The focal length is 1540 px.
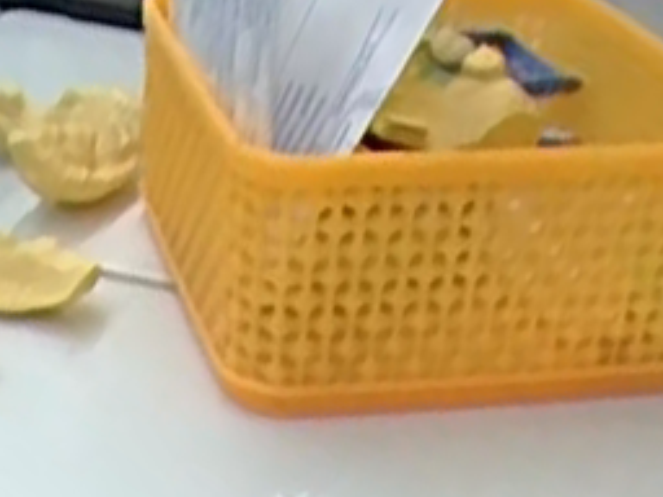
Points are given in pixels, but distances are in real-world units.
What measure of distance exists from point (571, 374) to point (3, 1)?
0.32 m

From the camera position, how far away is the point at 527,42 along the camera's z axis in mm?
455

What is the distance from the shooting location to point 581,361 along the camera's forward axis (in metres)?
0.37

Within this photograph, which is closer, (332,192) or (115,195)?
(332,192)

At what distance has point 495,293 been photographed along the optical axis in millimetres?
352

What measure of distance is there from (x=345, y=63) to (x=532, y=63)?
0.11 meters

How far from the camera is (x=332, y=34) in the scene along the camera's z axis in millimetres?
367

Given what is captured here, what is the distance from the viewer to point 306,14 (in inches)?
14.99

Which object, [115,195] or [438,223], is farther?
[115,195]

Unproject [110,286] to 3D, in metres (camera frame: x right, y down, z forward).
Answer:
(-0.058, 0.010, 0.401)

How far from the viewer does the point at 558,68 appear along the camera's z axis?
0.46 metres

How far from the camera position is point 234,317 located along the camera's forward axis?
345 mm

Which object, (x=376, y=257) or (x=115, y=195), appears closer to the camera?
(x=376, y=257)

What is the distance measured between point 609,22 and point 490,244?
0.11 metres

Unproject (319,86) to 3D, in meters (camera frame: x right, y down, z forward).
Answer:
(-0.003, -0.038, 0.364)

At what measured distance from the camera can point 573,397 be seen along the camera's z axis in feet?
1.21

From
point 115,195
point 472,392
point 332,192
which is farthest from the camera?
point 115,195

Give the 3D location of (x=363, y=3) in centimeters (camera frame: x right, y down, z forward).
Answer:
(0.8, -5.7, 36.3)

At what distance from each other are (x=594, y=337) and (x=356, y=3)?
0.10 m

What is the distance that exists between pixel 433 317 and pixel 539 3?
0.13 m

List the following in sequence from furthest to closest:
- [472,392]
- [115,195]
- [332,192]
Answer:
1. [115,195]
2. [472,392]
3. [332,192]

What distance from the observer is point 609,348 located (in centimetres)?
36.7
